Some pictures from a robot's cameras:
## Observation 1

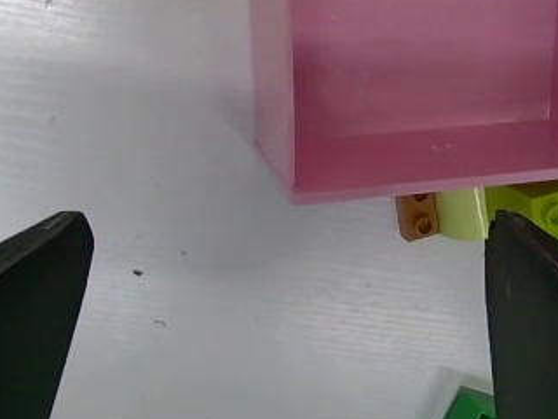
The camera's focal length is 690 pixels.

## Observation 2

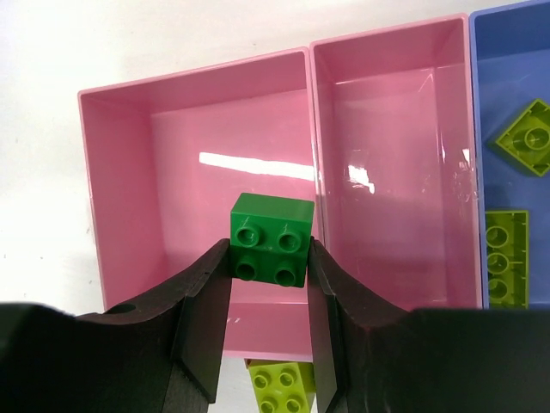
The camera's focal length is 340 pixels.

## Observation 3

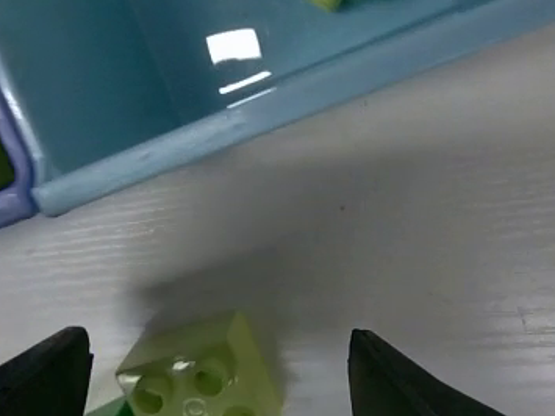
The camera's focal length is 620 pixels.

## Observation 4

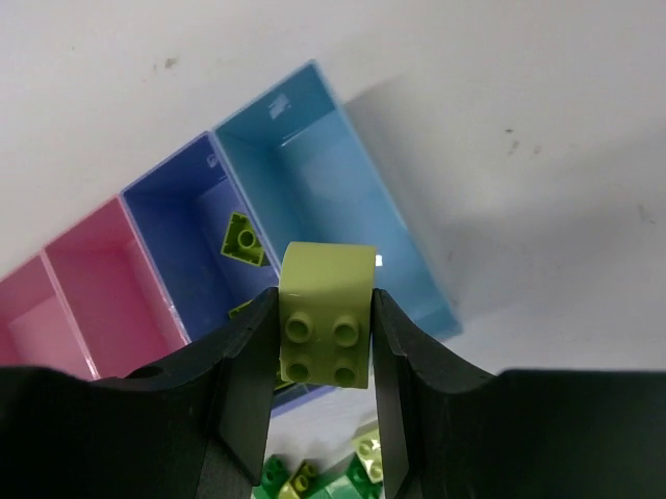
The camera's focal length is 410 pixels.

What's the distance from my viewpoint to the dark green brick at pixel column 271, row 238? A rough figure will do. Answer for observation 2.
128 millimetres.
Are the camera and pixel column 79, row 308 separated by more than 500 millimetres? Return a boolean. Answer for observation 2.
False
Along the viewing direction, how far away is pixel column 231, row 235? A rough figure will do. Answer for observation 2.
130 millimetres.
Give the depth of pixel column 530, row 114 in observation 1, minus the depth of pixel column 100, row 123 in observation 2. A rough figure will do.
97 millimetres.
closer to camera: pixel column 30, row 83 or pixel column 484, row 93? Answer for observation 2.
Pixel column 484, row 93.
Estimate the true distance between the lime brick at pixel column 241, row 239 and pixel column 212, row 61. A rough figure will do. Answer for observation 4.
148 millimetres.
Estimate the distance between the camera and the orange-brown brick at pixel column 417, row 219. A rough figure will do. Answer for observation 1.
317 millimetres.
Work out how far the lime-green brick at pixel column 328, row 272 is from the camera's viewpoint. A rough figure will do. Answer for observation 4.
137 millimetres.
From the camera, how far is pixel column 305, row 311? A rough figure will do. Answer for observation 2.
239 millimetres.
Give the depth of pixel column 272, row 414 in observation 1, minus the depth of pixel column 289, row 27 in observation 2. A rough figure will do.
100 millimetres.
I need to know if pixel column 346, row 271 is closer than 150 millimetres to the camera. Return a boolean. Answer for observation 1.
False
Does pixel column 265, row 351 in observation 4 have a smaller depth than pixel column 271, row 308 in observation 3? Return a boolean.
True
